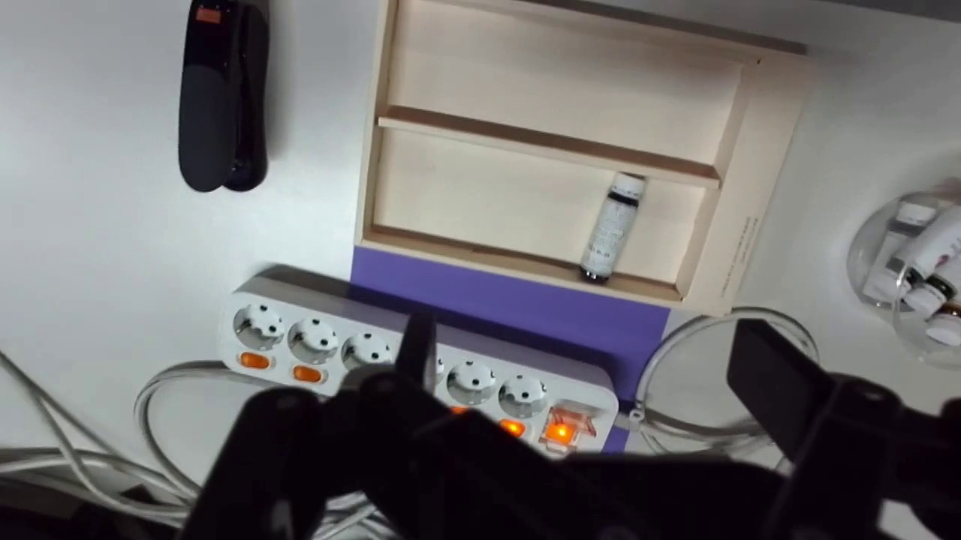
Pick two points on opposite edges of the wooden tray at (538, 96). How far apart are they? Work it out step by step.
Real size: about 28.5 cm
Opposite edges: (372, 104), (773, 184)
Size in pixels = sqrt((773 - 372)^2 + (184 - 104)^2) = 409 px
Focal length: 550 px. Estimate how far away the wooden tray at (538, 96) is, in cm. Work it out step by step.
Depth = focal length * real size / size in pixels = 550 * 28.5 / 409 = 38.3 cm
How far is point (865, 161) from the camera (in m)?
0.40
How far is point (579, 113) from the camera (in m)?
0.40
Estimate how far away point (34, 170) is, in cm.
42.3
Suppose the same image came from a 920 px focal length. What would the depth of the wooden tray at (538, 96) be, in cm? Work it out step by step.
Depth = focal length * real size / size in pixels = 920 * 28.5 / 409 = 64.1 cm
